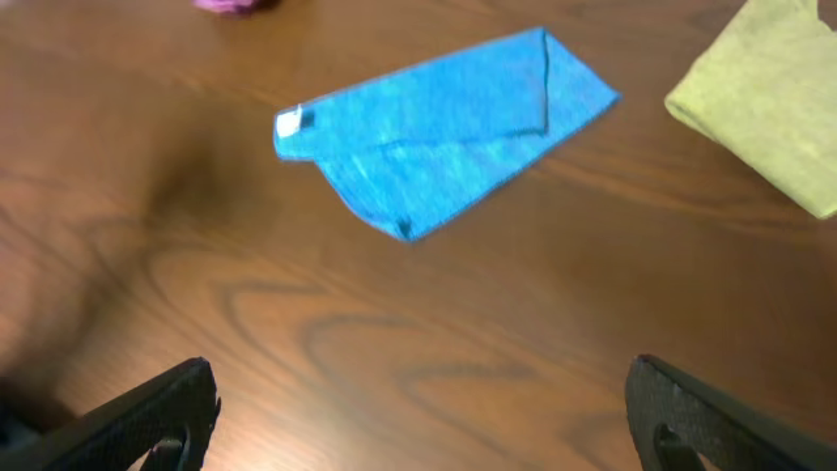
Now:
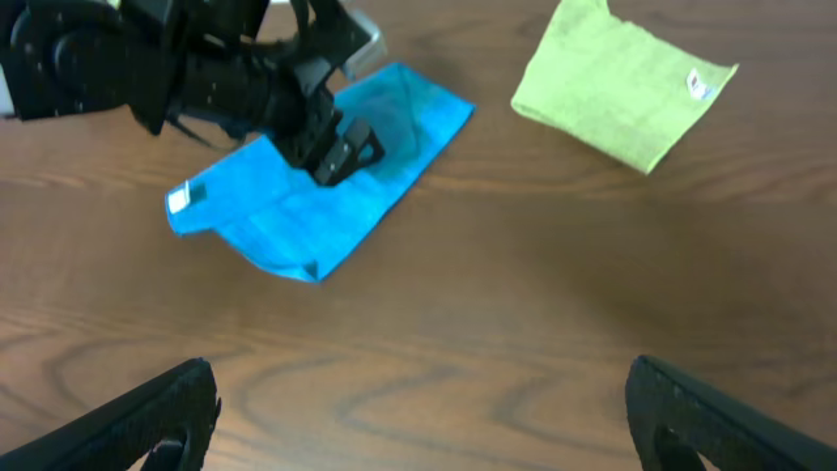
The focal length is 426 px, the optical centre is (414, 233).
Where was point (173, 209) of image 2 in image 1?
[281, 132]
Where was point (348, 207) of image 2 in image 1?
[456, 171]
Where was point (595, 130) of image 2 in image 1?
[765, 152]
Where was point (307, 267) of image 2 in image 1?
[401, 223]
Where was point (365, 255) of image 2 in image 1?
[462, 227]
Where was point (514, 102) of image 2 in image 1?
[669, 100]
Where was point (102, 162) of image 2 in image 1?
[225, 72]
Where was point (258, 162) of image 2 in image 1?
[373, 102]
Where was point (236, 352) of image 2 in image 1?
[311, 289]
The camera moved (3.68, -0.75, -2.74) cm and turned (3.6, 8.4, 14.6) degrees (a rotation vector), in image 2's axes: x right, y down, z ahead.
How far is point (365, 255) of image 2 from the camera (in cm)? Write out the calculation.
Match in image 1: (462, 227)
Lens distortion: small
Corrected for the turn = (462, 227) rotated by (-3.6, -8.4, -14.6) degrees = (400, 250)
Disparity in x = 400 - 365 = 35 px
Pixels from centre = 400 - 414 = -14 px
Depth = (focal length * move right - pixels from centre * move ahead) / disparity = (426 * 3.68 - (-14) * (-2.74)) / 35 = (1567.68 - 38.36) / 35 = 1529.32 / 35 = 43.7 cm
